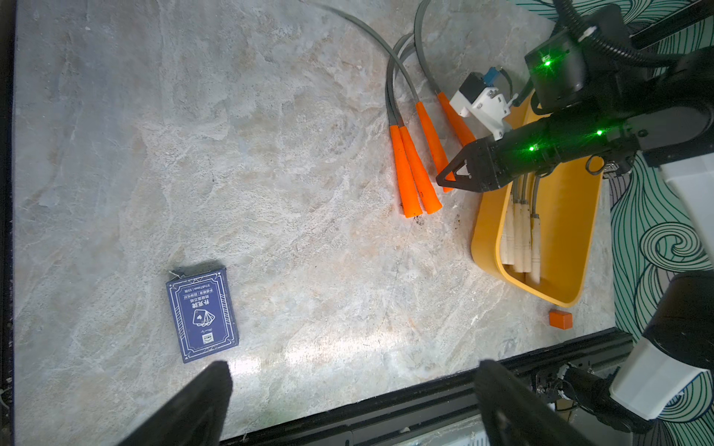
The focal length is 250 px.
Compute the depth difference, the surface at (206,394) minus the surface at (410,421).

Estimated -13.4 inches.

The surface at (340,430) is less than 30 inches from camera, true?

yes

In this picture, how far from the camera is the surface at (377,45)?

16.3 inches.

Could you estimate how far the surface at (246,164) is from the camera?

I'd estimate 13.2 inches.

